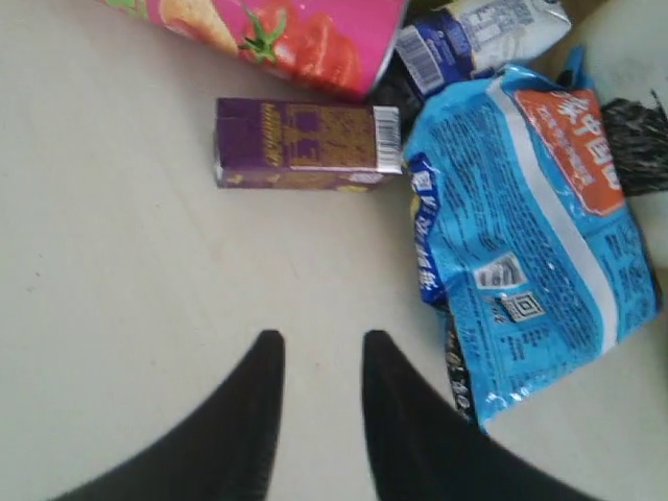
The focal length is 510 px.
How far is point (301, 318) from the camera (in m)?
0.274
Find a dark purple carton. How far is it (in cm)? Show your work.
Position in the image: (286, 145)
Endpoints: (215, 142), (400, 148)
Apparent size = sqrt((400 - 215)**2 + (148 - 142)**2) = 185 px
True size ~ 8.6 cm
Distance from the camera = focal length * true size / apparent size = 510 * 8.6 / 185 = 23.7 cm
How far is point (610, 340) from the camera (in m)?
0.255
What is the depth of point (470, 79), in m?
0.269
